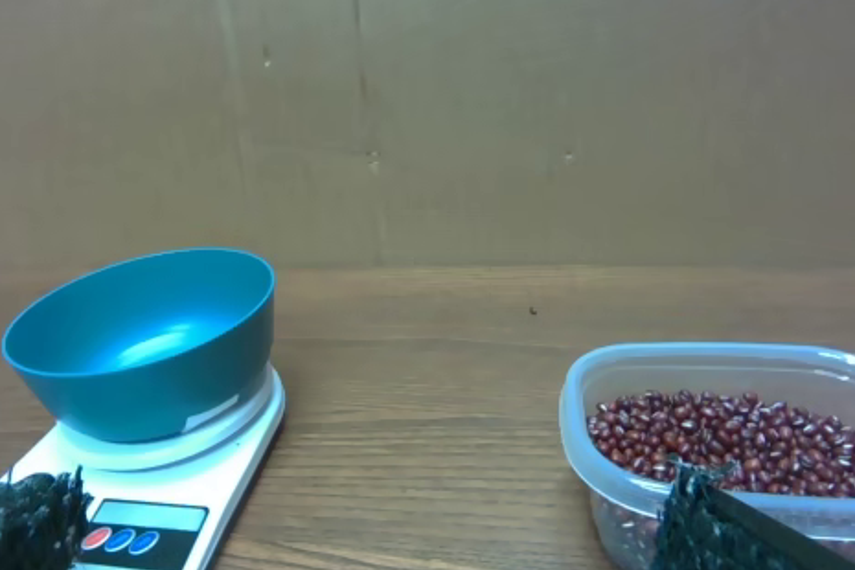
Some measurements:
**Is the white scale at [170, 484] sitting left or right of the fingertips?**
Left

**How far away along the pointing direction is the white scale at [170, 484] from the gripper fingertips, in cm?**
19cm

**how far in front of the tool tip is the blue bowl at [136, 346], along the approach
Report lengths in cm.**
31cm

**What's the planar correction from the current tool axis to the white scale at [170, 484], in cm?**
Left 12cm / down 17cm

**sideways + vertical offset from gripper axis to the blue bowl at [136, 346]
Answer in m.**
Left 0.18m / down 0.15m

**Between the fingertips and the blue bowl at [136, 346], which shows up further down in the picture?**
The fingertips

